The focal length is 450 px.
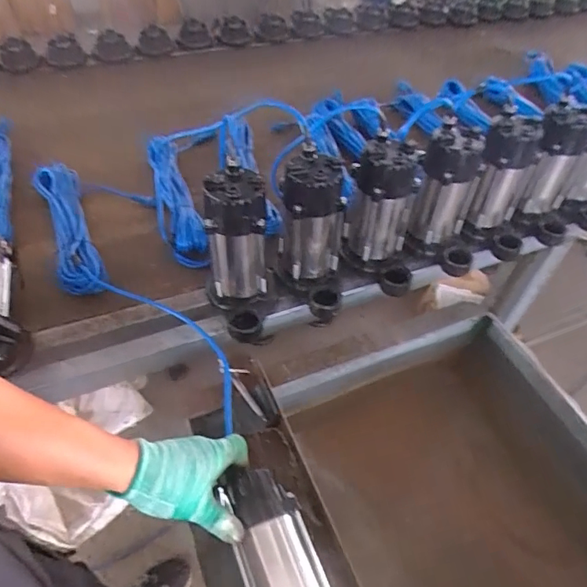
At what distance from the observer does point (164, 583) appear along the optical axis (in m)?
1.147

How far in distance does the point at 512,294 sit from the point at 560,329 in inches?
21.43

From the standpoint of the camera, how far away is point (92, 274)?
755 mm

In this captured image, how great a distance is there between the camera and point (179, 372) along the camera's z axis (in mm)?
1473

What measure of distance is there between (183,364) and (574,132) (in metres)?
1.193

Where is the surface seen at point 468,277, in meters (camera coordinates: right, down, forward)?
(0.636, -0.058, 1.657)

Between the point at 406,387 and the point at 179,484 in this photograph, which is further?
the point at 406,387

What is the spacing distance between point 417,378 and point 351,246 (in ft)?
1.342

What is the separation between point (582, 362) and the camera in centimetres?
182.2

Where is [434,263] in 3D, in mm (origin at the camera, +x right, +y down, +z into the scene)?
(267, -58, 862)

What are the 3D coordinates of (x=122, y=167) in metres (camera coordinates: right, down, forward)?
(-0.418, -0.309, 1.112)

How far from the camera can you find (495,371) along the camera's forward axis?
38.65 inches

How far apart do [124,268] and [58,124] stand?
550mm

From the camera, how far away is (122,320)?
754mm

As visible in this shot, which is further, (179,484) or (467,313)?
(467,313)

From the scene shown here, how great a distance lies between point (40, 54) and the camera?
4.096 feet

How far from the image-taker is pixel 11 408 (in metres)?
0.383

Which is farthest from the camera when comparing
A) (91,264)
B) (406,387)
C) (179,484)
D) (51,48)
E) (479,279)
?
(479,279)

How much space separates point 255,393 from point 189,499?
225 millimetres

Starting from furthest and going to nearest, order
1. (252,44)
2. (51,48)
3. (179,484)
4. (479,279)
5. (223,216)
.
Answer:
(479,279) > (252,44) > (51,48) > (223,216) > (179,484)

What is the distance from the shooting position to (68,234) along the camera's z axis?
816 millimetres

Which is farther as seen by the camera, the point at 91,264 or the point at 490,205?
the point at 490,205

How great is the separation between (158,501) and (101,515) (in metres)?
0.865
